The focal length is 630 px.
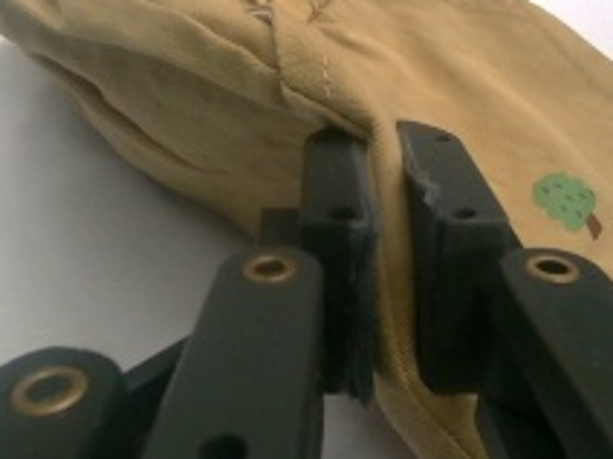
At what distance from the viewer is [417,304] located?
0.097 meters

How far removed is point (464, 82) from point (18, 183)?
16.8cm

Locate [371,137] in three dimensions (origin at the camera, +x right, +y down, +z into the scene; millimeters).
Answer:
(12, -16, 111)

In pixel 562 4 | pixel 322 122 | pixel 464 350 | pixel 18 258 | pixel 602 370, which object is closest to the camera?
pixel 602 370

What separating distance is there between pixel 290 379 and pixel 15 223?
0.466 ft

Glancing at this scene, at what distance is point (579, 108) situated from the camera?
0.273m

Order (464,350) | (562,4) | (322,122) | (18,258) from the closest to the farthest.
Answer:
(464,350), (322,122), (18,258), (562,4)

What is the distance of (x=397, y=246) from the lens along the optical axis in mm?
101

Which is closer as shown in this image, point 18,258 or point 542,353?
point 542,353

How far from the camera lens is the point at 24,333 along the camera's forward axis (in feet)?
0.539

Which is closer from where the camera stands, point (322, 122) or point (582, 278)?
point (582, 278)

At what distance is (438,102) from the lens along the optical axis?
0.248 m

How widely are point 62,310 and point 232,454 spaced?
128 millimetres

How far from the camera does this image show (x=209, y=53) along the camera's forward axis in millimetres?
121

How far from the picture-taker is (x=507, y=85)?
26.5 cm

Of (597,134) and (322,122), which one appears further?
(597,134)

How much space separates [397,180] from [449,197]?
0.015 meters

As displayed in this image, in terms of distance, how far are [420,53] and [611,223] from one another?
102mm

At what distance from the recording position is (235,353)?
0.066 m

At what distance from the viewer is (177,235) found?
7.56 inches

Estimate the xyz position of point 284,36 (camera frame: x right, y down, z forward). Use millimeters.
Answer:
(-4, -36, 116)

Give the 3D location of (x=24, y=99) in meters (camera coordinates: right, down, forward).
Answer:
(-0.088, -0.041, 0.200)
